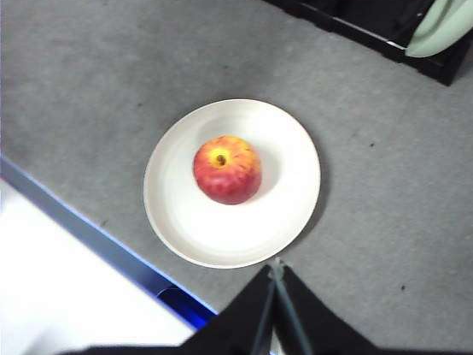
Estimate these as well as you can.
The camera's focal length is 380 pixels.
Which would use up more space in a suitcase: the apple or the plate at (213, 233)?
The plate.
If someone subtracted the length of the apple from the length of the plate at (213, 233) and got a negative number, did they make an error?
Yes.
